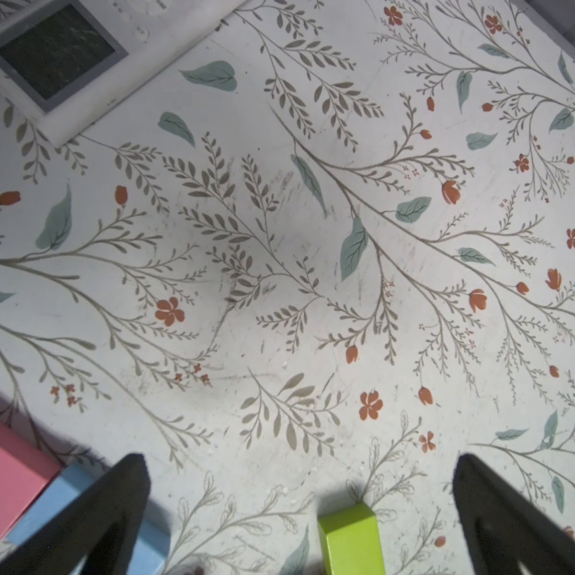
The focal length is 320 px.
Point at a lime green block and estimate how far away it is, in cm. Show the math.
Position in the image: (349, 530)
Edge pixels: (321, 547), (379, 537)
Size in the image = √((379 − 321)² + (547 − 537)²) = 59 px
Real size ≈ 3.2 cm
Depth = focal length × real size / size in the image = 320 × 3.2 / 59 = 17.4 cm
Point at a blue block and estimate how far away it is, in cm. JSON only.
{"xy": [151, 549], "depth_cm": 14.6}
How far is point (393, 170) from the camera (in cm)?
22.0
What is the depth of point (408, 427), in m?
0.201
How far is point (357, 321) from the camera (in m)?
0.201
